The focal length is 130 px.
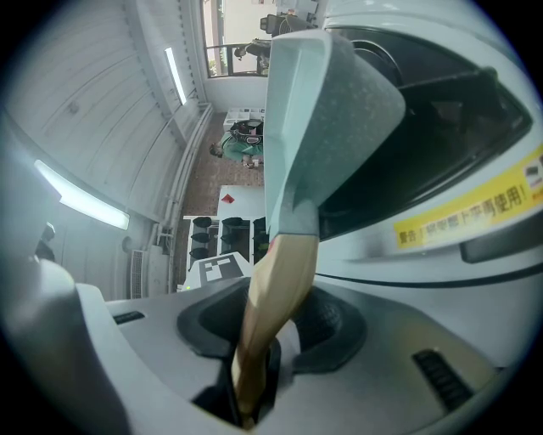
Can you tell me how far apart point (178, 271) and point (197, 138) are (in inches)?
119.27

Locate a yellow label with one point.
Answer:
[475,213]

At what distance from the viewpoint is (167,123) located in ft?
5.550

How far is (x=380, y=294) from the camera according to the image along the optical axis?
117 mm

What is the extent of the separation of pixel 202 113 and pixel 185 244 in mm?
3893

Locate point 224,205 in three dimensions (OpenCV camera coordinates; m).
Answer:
(-0.684, -0.160, 1.785)

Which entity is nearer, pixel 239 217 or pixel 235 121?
pixel 239 217

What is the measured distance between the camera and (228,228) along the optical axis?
1855 mm

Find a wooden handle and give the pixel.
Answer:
(276, 288)

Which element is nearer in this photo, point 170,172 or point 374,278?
point 374,278

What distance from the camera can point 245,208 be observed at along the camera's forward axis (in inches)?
71.21

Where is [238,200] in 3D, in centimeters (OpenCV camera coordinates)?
(-48.2, -23.7, 183.8)

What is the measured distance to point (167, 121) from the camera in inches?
71.71

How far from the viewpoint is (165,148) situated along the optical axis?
6.549ft

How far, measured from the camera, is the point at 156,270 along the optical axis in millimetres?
1529

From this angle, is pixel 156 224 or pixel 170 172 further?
pixel 170 172

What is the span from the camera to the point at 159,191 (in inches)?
79.05

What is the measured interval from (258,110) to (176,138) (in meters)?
2.376

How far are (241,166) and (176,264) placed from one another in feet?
7.980
